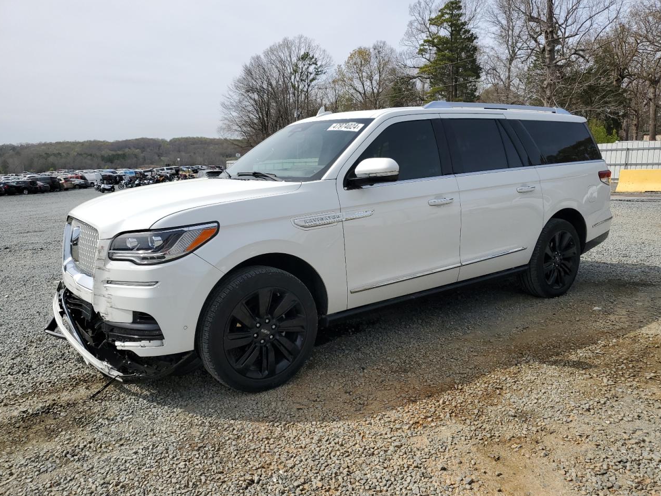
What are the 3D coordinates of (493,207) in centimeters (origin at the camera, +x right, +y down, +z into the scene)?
(150, -37, 444)

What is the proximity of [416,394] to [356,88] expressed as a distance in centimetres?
6063

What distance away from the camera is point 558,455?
2.60 metres

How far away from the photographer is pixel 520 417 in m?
2.99

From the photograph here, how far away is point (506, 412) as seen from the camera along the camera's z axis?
3.05 m

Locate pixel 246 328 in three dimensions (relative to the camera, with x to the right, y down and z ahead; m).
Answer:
(-0.56, 0.53, 3.20)

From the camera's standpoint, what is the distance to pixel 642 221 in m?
10.6

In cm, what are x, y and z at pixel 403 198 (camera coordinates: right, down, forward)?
(58, -39, 383)

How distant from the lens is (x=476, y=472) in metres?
2.50

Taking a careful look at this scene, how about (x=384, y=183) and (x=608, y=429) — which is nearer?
(x=608, y=429)

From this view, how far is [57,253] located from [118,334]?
23.7 ft

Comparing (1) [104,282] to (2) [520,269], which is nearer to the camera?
(1) [104,282]

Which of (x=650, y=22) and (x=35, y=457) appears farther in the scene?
(x=650, y=22)

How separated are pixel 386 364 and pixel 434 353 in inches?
17.9

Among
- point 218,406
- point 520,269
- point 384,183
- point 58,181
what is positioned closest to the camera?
point 218,406

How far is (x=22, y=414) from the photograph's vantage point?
314cm

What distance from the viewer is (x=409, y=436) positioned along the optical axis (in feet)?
9.28

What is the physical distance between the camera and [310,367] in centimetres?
375

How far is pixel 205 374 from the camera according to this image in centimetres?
366

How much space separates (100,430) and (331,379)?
1538 mm

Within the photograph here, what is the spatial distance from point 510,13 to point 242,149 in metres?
35.0

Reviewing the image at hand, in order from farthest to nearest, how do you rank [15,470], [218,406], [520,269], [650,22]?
1. [650,22]
2. [520,269]
3. [218,406]
4. [15,470]

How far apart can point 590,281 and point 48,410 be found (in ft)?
18.8
